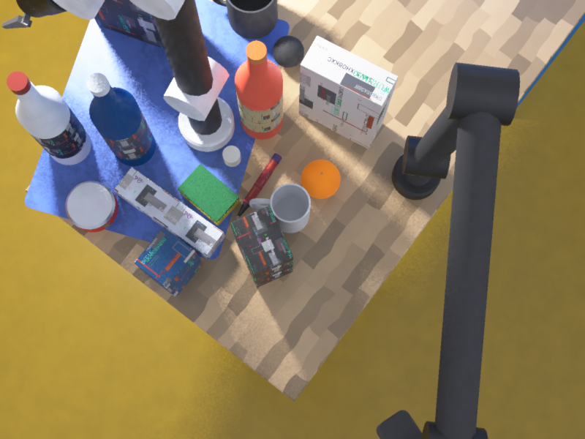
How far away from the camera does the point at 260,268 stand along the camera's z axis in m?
1.30

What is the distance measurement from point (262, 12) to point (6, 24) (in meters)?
0.42

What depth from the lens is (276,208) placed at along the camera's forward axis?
4.836 feet

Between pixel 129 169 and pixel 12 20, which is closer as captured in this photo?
pixel 12 20

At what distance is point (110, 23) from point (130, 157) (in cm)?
26.2

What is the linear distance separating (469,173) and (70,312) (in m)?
1.65

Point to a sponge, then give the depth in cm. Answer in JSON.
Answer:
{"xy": [208, 194], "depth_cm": 145.1}

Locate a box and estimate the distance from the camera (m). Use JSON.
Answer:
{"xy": [262, 246], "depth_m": 1.307}

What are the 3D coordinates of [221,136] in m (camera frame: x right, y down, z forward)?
(-0.124, -0.144, 1.469)

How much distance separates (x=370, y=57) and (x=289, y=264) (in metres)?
0.43

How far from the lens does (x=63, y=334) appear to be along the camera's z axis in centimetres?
233.1

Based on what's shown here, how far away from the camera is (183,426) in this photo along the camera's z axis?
2280mm

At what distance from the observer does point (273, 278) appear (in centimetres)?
143.0

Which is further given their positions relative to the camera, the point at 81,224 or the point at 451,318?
the point at 81,224

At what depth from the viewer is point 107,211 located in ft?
4.72

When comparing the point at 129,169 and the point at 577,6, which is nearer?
the point at 129,169

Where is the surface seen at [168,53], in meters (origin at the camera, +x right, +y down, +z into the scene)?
(-0.168, -0.225, 1.147)

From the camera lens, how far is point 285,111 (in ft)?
4.98

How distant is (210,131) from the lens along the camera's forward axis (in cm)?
145.4
